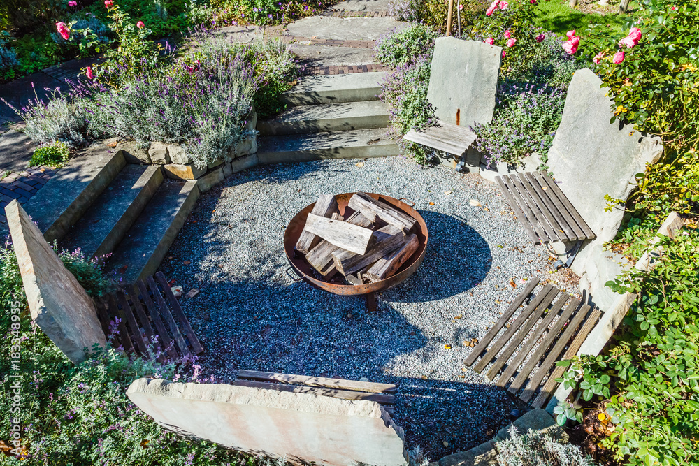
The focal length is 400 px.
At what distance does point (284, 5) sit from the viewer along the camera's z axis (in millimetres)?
8859

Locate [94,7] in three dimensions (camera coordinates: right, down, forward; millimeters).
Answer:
(-5513, -4886, 8555)

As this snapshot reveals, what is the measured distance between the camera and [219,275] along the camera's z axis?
4.74m

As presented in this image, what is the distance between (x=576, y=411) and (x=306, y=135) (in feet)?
17.0

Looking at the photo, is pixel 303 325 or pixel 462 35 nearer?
pixel 303 325

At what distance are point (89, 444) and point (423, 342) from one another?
2.93 metres

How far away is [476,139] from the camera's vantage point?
5.55 metres

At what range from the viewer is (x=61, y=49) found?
7.27m

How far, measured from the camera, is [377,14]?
8.96 meters

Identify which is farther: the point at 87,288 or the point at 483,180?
the point at 483,180

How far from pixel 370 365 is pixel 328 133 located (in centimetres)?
404

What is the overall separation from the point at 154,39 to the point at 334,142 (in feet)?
15.5

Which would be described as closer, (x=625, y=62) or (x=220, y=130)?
(x=625, y=62)

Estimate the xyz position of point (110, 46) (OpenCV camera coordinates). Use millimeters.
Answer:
(-4334, -3378, 7156)

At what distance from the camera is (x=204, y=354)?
157 inches

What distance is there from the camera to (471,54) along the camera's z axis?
204 inches

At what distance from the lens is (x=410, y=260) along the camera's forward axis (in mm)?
4285

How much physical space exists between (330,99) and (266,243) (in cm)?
300

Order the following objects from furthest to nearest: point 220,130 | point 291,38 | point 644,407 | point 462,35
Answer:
point 291,38
point 462,35
point 220,130
point 644,407

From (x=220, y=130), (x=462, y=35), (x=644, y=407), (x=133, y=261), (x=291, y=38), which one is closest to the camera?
(x=644, y=407)

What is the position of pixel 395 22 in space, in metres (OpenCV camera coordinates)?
(0.97, -4.47, 8.41)

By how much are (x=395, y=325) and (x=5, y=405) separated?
333cm

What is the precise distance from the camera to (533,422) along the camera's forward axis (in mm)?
3189
